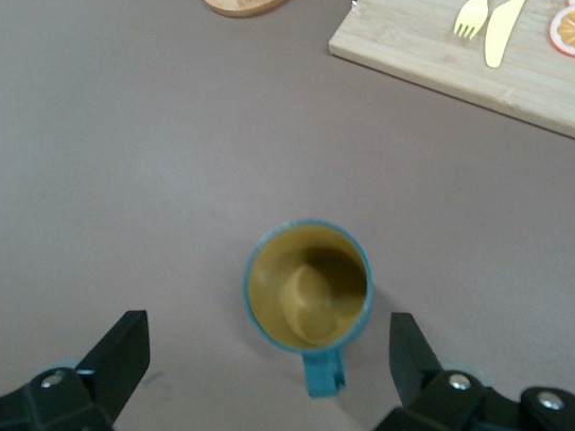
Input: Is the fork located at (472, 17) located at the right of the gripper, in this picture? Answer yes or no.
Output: yes
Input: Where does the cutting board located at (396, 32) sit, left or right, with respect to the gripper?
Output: Right, as far as I can tell.
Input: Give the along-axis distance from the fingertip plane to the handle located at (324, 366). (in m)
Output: 0.077 m forward.
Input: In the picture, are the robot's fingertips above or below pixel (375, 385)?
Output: In the picture, the robot's fingertips are above pixel (375, 385).
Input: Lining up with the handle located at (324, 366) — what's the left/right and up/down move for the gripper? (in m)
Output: Adjust 0.028 m to the right and 0.056 m down.
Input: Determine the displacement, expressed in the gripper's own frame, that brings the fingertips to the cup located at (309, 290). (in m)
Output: The TCP reaches the cup located at (309, 290) after a tool-frame translation of 0.022 m to the right, 0.047 m down and 0.182 m forward.
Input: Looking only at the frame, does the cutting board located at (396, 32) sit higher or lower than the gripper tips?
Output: The cutting board located at (396, 32) is higher in the frame.
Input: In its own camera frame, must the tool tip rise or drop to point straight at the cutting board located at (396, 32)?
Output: Up in the wrist-cam view.
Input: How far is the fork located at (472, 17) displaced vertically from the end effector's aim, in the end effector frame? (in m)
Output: Go 0.202 m up.
